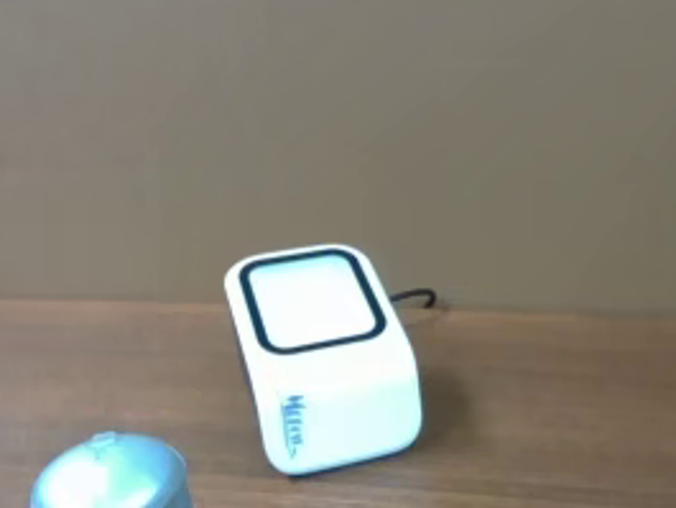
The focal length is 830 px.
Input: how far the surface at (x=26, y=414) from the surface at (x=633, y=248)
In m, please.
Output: 0.426 metres.
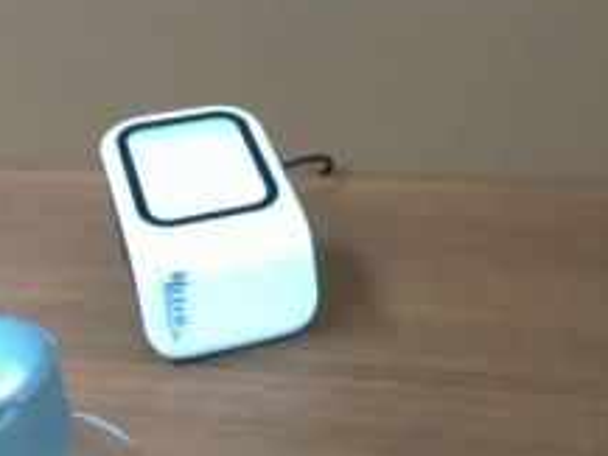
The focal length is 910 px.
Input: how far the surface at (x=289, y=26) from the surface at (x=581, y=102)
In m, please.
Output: 0.198 metres.
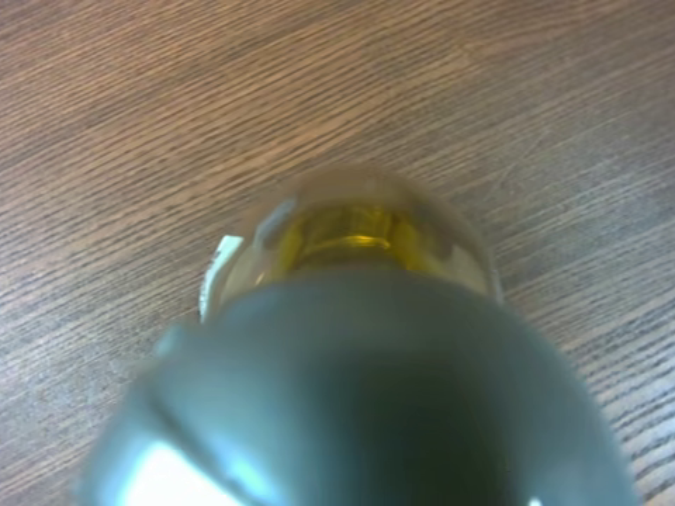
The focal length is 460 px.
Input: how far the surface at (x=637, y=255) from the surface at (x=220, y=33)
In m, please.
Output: 0.201 metres.
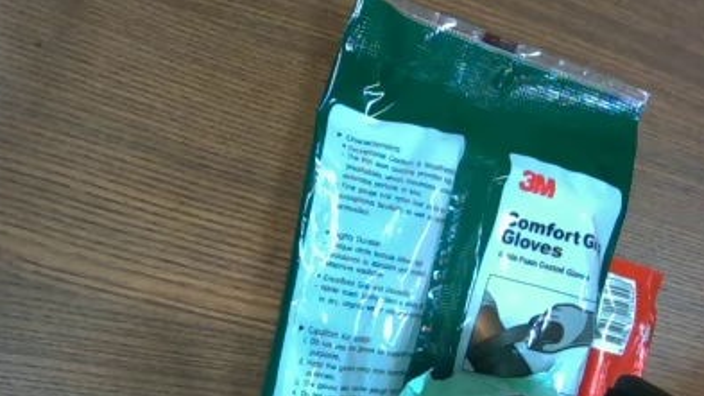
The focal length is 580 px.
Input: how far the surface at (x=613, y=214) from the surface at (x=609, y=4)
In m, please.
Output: 0.093 metres.
